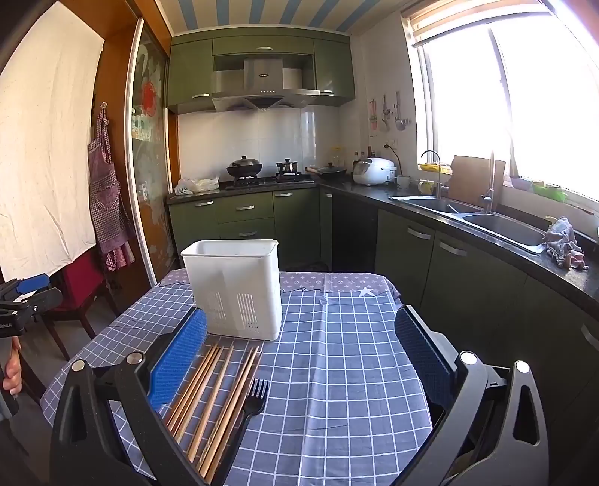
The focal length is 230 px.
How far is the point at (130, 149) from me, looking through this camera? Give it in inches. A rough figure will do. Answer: approximately 37 inches
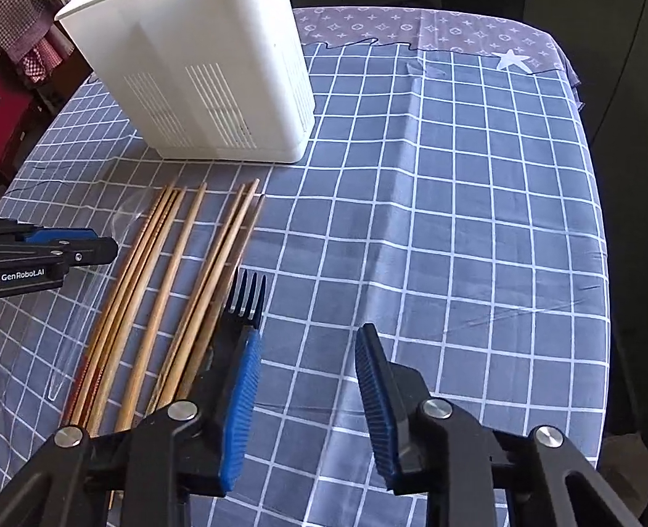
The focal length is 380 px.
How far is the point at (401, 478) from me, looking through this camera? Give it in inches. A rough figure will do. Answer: approximately 3 inches
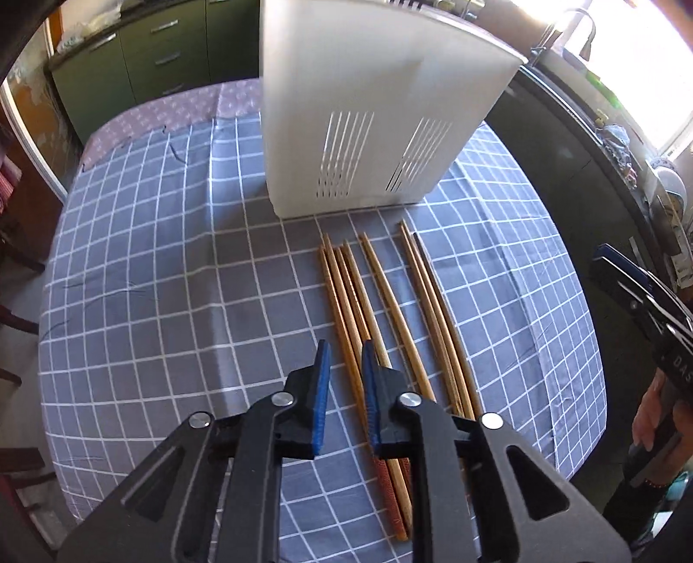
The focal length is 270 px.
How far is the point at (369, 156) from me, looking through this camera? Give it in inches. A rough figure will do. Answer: approximately 6 inches
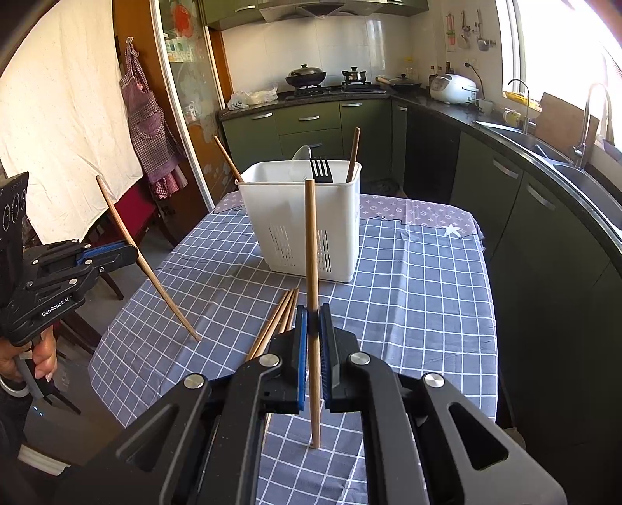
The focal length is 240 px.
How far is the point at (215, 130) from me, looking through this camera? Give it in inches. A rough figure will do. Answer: approximately 56 inches
